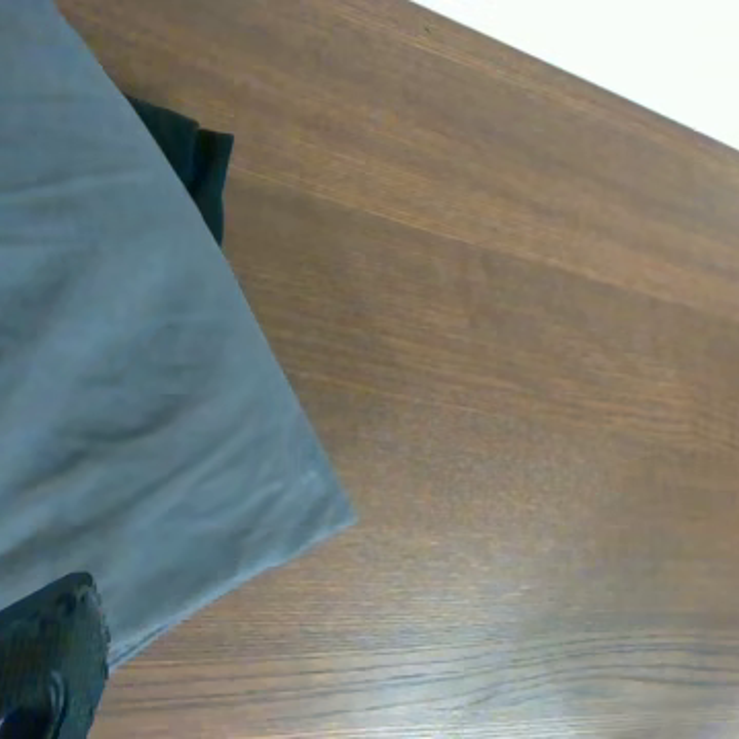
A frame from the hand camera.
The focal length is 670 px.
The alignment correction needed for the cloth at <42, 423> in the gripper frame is 13 cm left and 4 cm down.
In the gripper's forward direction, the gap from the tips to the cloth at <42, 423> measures 12 cm.
